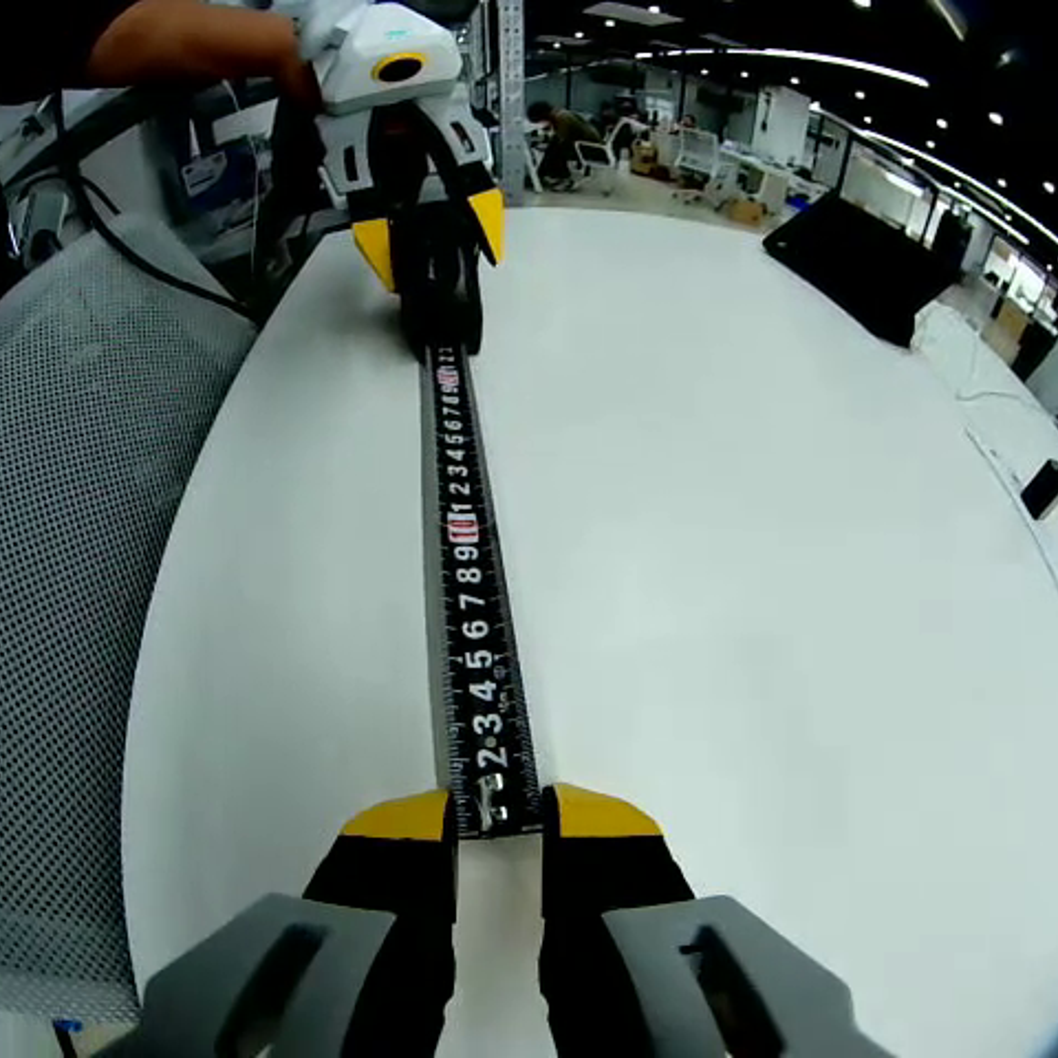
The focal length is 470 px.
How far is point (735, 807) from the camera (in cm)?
11.4
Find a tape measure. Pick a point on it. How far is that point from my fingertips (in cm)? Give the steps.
Where the fingertips would meet: at (514, 769), depth ≈ 12.5 cm
Tape measure: at (492, 781), depth ≈ 11.4 cm
Forward = object depth − fingertip depth = 11.4 − 12.5 = -1.1 cm
Right of the fingertips ≈ -0.6 cm
Down from the fingertips ≈ -0.2 cm
Total distance = √(forward² + right² + down²) = √((-1.1)² + (-0.6)² + (-0.2)²) = 1.3 cm
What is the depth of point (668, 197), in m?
2.82
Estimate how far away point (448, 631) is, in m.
0.14
